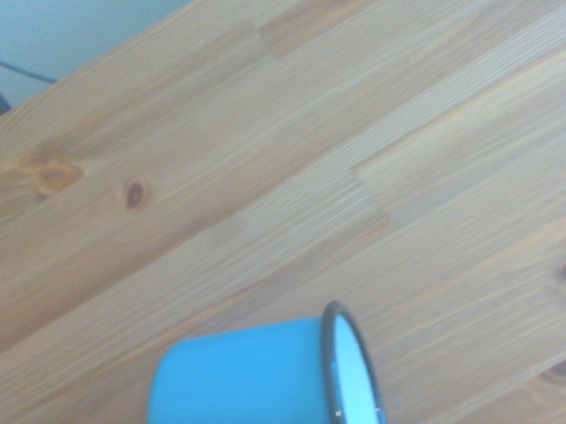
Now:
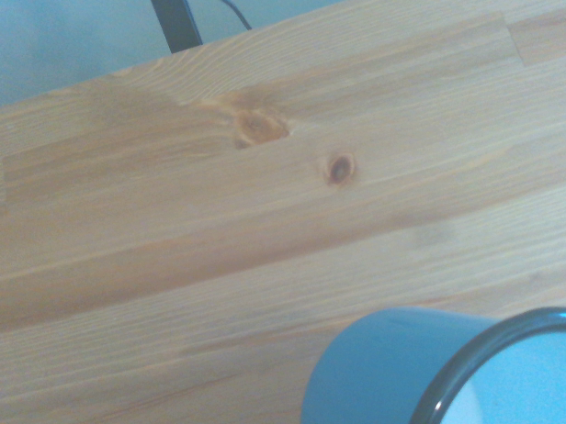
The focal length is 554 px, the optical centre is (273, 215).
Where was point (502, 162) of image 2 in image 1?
[275, 148]
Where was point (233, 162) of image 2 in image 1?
[36, 217]
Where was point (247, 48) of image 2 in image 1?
[35, 110]
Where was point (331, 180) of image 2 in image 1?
[128, 206]
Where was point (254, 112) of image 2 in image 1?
[49, 165]
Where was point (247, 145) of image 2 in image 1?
[47, 196]
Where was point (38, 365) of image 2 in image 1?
out of view
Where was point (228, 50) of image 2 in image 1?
[17, 117]
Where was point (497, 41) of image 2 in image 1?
[251, 44]
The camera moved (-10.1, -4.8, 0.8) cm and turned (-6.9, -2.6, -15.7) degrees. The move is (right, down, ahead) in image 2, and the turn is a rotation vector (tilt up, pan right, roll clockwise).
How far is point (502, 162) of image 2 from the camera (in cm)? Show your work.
In image 1: (275, 148)
Lens distortion: small
Corrected for the turn = (275, 148) rotated by (6.9, 2.6, 15.7) degrees = (328, 86)
Shift in x = 328 - 502 = -174 px
Pixels from centre = 328 - 273 = 55 px
Depth = (focal length × move right - pixels from centre × move ahead) / shift = (554 × (-10.1) - 55 × 0.8) / (-174) = (-5595.4 - 44) / (-174) = -5639.4 / (-174) = 32.4 cm
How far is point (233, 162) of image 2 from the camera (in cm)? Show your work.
In image 1: (36, 217)
Lens distortion: small
Corrected for the turn = (36, 217) rotated by (6.9, 2.6, 15.7) degrees = (79, 91)
Shift in x = 79 - 233 = -154 px
Pixels from centre = 79 - 273 = -194 px
Depth = (focal length × move right - pixels from centre × move ahead) / shift = (554 × (-10.1) - (-194) × 0.8) / (-154) = (-5595.4 - (-155.2)) / (-154) = -5440.2 / (-154) = 35.3 cm
